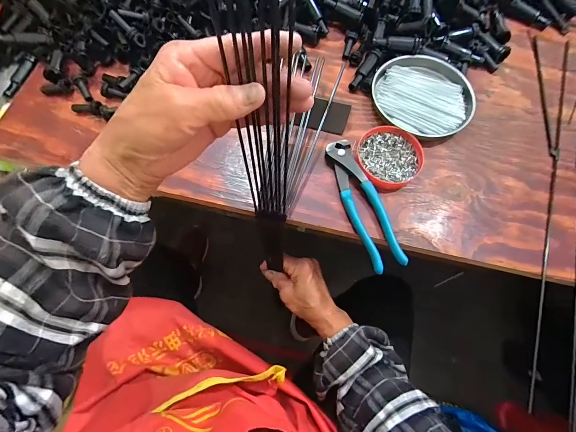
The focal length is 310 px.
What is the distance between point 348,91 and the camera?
17.04 inches

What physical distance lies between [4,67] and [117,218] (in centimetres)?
40.1

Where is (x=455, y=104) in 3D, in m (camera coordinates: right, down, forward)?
(0.230, -0.152, 0.418)

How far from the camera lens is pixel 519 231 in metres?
0.362

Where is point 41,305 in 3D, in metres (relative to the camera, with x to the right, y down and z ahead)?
(-0.170, 0.062, 0.210)

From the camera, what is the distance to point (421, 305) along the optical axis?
43.72 inches

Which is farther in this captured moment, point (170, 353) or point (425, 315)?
point (425, 315)

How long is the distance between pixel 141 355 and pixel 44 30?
0.497 m

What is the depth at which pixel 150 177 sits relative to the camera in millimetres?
235

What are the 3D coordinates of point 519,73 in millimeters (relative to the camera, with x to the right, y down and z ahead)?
(343, -211, 453)

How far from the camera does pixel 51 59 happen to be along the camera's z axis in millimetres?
417

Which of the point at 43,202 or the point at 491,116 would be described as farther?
the point at 491,116

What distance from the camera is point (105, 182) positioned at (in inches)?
8.74

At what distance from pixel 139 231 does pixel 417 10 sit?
0.476 metres

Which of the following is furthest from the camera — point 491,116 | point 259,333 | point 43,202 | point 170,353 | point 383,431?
point 259,333

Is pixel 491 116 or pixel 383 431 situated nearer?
pixel 383 431

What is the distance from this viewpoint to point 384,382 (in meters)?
0.338

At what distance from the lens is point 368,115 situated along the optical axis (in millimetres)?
417

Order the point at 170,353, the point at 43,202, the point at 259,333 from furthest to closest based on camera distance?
the point at 259,333 > the point at 170,353 > the point at 43,202

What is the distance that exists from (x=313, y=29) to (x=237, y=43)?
0.295 m

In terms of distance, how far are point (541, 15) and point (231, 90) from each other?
1.880 ft

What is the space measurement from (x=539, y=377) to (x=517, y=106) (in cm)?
70.0

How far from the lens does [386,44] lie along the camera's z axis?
42.6cm
